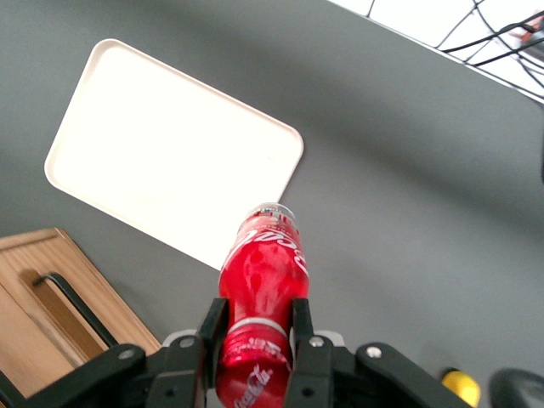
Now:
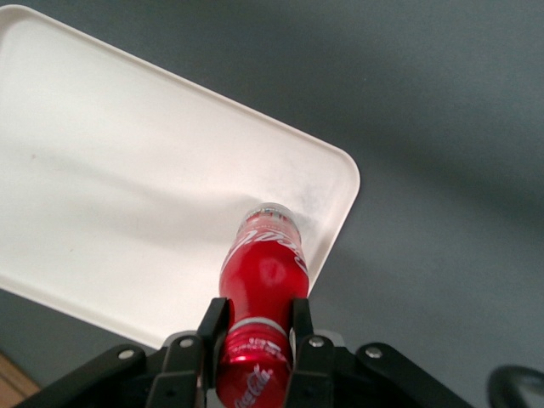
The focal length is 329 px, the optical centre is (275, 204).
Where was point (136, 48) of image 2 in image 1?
[174, 64]
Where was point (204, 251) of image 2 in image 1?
[205, 186]
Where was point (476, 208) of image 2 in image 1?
[377, 170]
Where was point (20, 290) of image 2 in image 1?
[94, 203]
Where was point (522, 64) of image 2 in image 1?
[406, 81]
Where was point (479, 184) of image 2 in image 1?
[379, 155]
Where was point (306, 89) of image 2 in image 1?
[271, 91]
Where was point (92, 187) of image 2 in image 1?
[142, 143]
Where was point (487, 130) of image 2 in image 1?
[384, 120]
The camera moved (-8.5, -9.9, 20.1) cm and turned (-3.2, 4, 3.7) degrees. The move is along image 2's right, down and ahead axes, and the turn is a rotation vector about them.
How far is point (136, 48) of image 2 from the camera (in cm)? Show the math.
Same point in image 1: (174, 64)
Lens distortion: small
With the camera's turn undone = (174, 64) rotated by (3.2, -4, -3.7) degrees = (135, 46)
Disparity in y = 46 - 48 = -2 px, too small to triangulate
Estimated depth ≈ 30.7 cm
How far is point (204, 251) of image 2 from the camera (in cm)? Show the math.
Same point in image 1: (205, 186)
Lens distortion: small
With the camera's turn undone = (205, 186) rotated by (3.2, -4, -3.7) degrees = (179, 172)
Disparity in y = 172 - 251 = -79 px
Pixels from centre = 172 - 204 = -32 px
Depth = (focal length × move down - pixels from centre × move ahead) / disparity = (329 × (-9.9) - (-32) × 20.1) / (-79) = (-3257.1 - (-643.2)) / (-79) = -2613.9 / (-79) = 33.1 cm
